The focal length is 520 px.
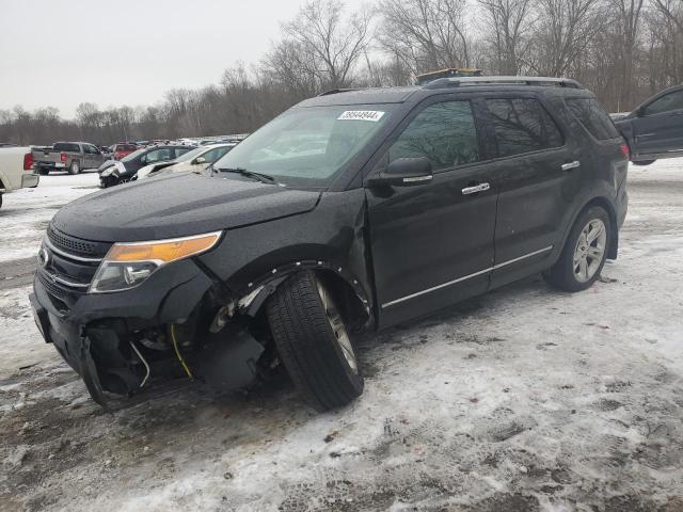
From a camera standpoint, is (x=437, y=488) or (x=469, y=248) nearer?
(x=437, y=488)

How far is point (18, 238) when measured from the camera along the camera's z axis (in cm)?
857

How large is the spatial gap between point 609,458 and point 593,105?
11.1 feet

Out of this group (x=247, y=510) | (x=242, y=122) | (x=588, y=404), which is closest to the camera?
(x=247, y=510)

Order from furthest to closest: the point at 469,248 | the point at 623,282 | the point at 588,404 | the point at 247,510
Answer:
the point at 623,282 > the point at 469,248 > the point at 588,404 > the point at 247,510

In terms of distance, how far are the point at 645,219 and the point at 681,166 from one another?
23.2 feet

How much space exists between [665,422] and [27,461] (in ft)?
10.3

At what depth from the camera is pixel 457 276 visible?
347 cm

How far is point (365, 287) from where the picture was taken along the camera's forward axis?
2963 mm

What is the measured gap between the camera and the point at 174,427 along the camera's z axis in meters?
2.79

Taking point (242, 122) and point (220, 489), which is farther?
point (242, 122)

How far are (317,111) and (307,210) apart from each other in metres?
1.33

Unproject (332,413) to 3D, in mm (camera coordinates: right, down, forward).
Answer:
(-48, 841, 2805)

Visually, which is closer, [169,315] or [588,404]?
[169,315]

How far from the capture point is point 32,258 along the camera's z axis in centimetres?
700

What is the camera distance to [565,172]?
4.10 meters

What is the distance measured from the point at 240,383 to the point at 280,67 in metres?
52.7

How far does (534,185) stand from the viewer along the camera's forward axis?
3.86 metres

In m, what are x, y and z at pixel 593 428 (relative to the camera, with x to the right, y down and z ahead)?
(1.24, 0.85, 2.59)

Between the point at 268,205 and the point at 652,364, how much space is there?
2509 millimetres

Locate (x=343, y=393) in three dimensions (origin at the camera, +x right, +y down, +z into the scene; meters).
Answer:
(0.01, 0.71, 2.73)

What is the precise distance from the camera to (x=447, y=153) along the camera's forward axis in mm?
3396

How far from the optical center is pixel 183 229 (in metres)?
2.41
